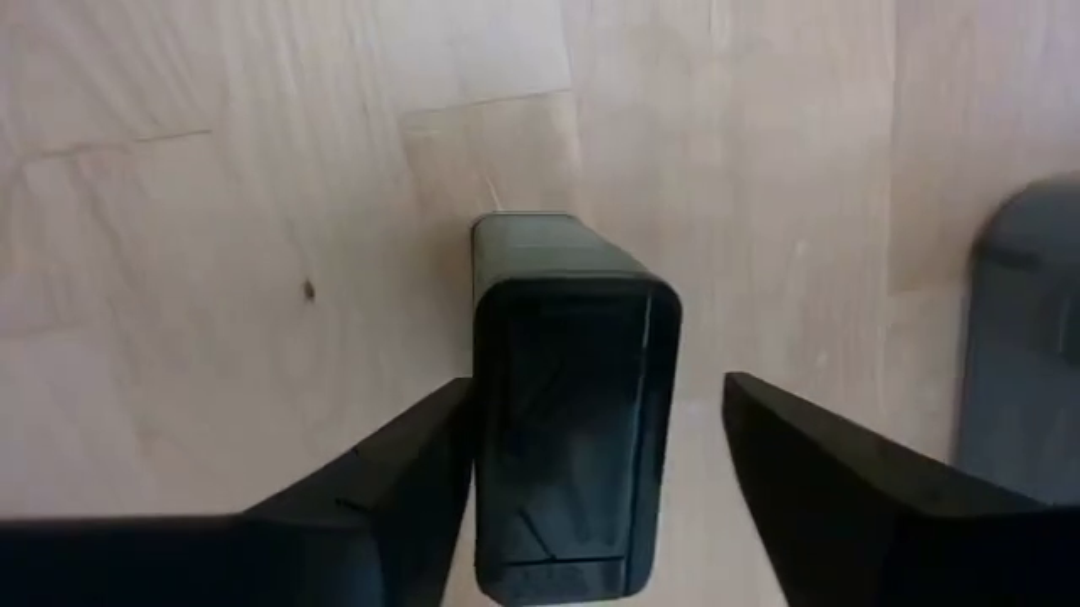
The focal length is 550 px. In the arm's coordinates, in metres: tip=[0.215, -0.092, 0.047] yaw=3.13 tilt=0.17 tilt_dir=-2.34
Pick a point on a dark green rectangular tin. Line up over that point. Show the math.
Dark green rectangular tin: pixel (574, 429)
Spot straight below the gripper: (595, 401)
Error right in the picture ≈ -0.008 m
Error up in the picture ≈ 0.006 m, after correcting for the viewing angle (in raw pixels, the point is below the landing spot)
Picture right, in the arm's axes = (cos(yaw), sin(yaw)) = (cos(3.13), sin(3.13)) = (-1.000, 0.012)
Picture up, in the arm's axes = (-sin(yaw), cos(yaw)) = (-0.012, -1.000)
Move = error right * picture right + error up * picture up = -0.008 * (-1.000, 0.012) + 0.006 * (-0.012, -1.000) = (0.008, -0.006) m
Goal = tip + move = (0.215, -0.092) + (0.008, -0.006) = (0.223, -0.098) m
Distance to move = sqrt(0.008^2 + (-0.006)^2) = 0.010 m
Lined up to begin with (within 0.02 m)? 0.010 < 0.02, so yes
